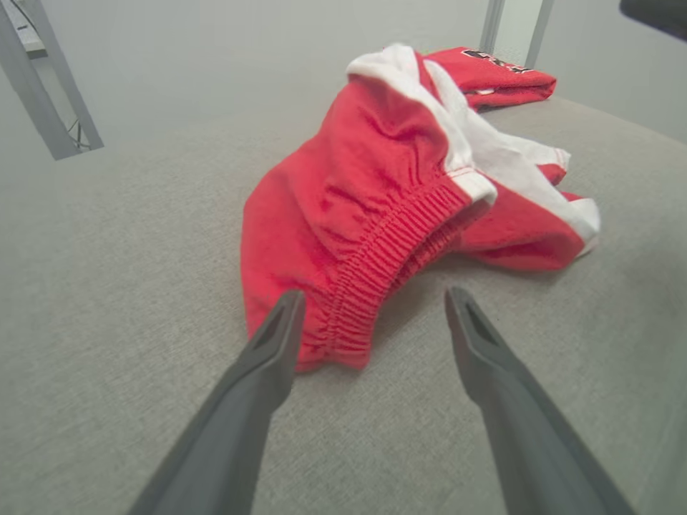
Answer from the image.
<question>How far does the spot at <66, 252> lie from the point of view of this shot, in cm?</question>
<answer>approx. 21.7cm</answer>
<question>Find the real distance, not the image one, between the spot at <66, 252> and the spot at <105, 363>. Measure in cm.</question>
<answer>approx. 9.3cm</answer>
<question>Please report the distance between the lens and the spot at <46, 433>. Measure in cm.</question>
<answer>approx. 14.0cm</answer>
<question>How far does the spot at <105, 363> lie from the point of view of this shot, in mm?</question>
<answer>approx. 161mm</answer>
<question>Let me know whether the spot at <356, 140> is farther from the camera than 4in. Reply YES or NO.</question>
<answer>YES</answer>
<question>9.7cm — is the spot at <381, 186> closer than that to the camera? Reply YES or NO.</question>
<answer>NO</answer>
